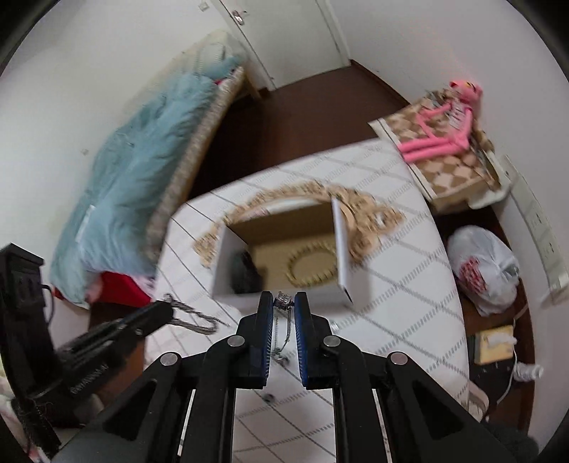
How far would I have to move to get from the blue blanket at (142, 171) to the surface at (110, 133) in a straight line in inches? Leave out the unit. 96.7
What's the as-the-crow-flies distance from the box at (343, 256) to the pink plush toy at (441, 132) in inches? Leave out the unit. 29.6
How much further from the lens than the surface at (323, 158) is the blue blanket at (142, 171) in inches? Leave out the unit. 7.3
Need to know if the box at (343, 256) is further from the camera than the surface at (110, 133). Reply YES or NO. NO
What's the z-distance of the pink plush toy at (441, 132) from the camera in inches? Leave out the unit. 22.7
